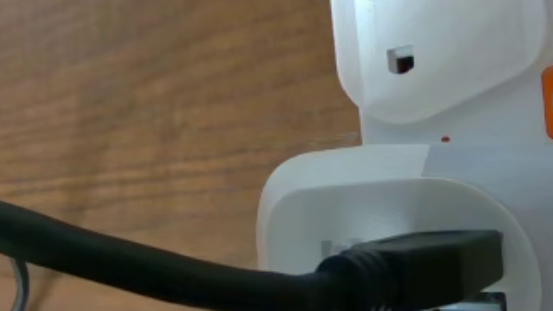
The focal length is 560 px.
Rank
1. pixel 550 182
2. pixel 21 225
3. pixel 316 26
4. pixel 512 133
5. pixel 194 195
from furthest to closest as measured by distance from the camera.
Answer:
pixel 194 195, pixel 316 26, pixel 512 133, pixel 550 182, pixel 21 225

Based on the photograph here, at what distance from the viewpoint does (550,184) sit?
0.087 metres

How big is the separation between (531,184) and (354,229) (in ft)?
0.103

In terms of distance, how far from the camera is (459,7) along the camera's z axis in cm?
11.9

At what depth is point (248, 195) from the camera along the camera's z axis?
0.184 m

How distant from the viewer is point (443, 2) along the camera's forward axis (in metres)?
0.121

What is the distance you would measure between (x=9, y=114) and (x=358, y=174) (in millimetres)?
197

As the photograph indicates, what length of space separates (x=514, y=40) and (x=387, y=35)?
0.092 ft

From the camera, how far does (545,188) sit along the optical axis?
87 millimetres

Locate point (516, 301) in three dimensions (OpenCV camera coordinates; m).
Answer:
(0.038, 0.023, 0.086)

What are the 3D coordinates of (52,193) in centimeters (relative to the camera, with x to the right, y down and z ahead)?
(-9.2, 1.6, 23.4)

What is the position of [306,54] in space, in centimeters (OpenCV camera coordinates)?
(1.0, -3.1, 17.3)

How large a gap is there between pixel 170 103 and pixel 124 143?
2.7 cm

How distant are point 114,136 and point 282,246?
0.125 metres

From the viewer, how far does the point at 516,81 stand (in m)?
0.114

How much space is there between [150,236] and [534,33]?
0.147m

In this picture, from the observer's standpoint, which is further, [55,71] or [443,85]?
[55,71]

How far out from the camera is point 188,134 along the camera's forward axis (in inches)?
7.77

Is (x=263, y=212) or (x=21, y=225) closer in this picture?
(x=21, y=225)

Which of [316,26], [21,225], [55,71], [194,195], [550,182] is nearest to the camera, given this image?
[21,225]

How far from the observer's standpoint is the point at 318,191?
4.17 inches

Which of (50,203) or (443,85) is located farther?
(50,203)

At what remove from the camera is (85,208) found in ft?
0.737
